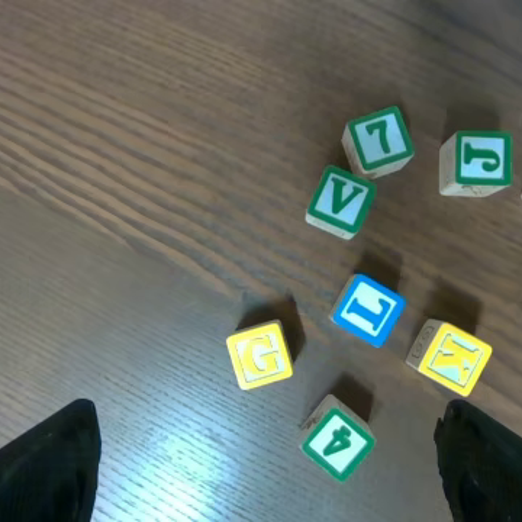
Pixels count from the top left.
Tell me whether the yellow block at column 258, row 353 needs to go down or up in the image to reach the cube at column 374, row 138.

up

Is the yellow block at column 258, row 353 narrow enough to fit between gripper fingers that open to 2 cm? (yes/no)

no

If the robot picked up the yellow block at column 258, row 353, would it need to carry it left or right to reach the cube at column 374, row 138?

right

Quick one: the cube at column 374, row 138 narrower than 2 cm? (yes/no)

no

